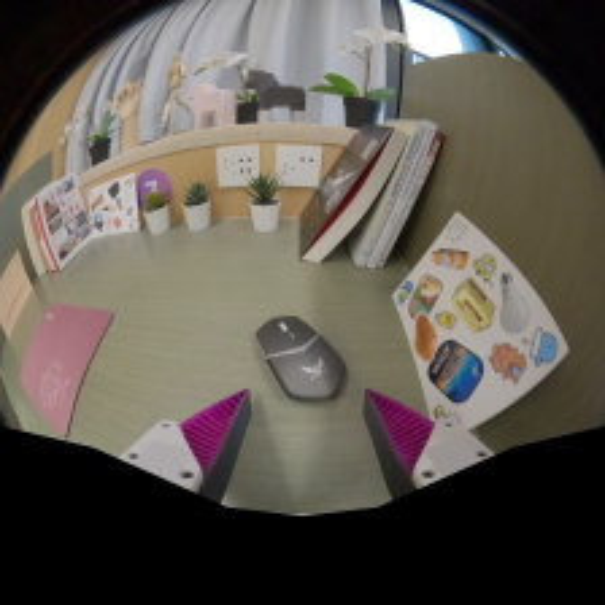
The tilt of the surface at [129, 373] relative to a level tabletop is 0 degrees.
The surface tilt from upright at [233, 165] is 2 degrees.
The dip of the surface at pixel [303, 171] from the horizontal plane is 88 degrees.
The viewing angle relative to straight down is 47 degrees.
